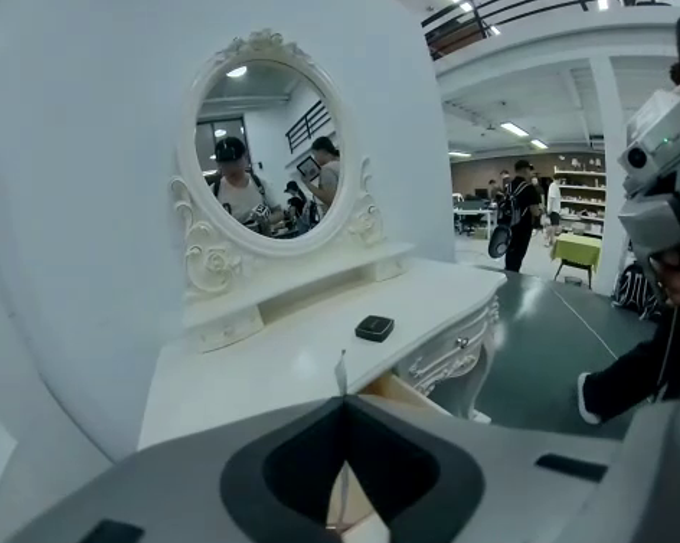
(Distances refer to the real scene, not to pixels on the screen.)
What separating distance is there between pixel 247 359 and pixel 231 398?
0.352 feet

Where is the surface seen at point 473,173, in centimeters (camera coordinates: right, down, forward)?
(320.3, -242.4, 462.5)

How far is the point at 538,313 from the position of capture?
145.0 cm

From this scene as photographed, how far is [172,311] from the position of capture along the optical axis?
1.699 ft

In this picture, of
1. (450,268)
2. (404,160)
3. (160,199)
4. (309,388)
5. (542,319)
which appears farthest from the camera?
(542,319)

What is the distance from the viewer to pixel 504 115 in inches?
115.12

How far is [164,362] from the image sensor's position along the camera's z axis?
0.439 metres

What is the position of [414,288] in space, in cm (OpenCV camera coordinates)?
(21.7, 4.9, 61.8)

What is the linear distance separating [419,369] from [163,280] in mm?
696

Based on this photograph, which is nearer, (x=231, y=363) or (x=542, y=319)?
(x=231, y=363)

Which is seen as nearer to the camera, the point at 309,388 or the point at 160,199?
the point at 309,388

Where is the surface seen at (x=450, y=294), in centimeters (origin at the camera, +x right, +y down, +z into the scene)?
(29.4, 5.9, 54.2)

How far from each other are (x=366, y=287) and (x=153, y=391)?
2.074ft

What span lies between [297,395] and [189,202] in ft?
1.690

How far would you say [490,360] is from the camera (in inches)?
26.59

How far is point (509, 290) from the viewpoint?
1933 mm

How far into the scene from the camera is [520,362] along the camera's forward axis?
3.449ft

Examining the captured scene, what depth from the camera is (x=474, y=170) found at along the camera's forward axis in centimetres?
459.4

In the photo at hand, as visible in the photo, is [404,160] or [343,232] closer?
[343,232]

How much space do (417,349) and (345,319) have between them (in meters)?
0.184

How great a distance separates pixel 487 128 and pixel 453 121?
77.3cm

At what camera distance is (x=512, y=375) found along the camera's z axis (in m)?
0.984

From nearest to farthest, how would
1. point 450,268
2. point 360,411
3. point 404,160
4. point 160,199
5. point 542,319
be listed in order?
1. point 360,411
2. point 160,199
3. point 450,268
4. point 404,160
5. point 542,319
